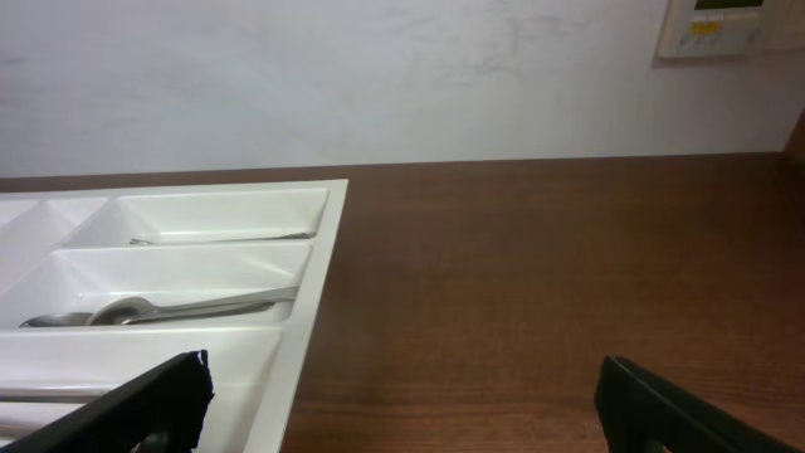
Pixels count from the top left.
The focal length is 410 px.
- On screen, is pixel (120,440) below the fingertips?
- Yes.
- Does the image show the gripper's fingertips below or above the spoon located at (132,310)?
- Below.
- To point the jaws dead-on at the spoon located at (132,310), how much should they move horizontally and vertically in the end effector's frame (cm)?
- 23.9 cm to the left; 14.8 cm down.
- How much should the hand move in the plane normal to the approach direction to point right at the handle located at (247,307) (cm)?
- 14.2 cm to the left; 15.5 cm down.
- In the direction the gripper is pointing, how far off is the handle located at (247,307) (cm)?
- 23.8 cm.
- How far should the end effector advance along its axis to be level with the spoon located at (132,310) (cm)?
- 22.4 cm.
